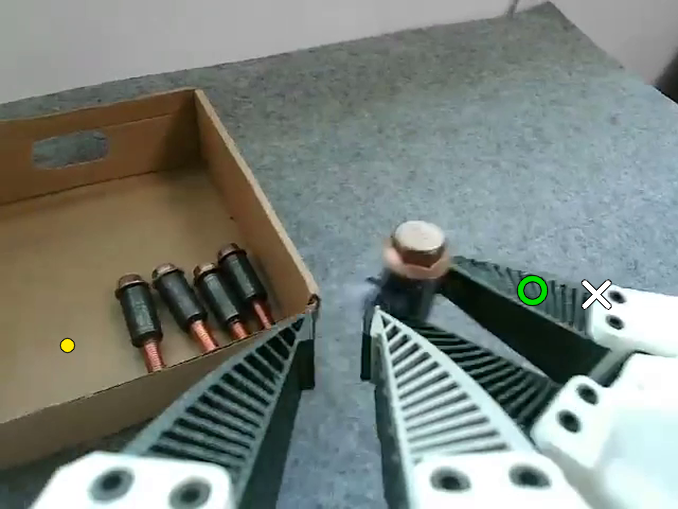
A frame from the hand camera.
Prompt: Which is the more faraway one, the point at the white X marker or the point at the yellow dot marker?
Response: the point at the yellow dot marker

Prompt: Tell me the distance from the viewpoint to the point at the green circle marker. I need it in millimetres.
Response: approximately 151mm

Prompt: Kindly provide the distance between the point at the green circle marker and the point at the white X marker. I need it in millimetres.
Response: approximately 19mm

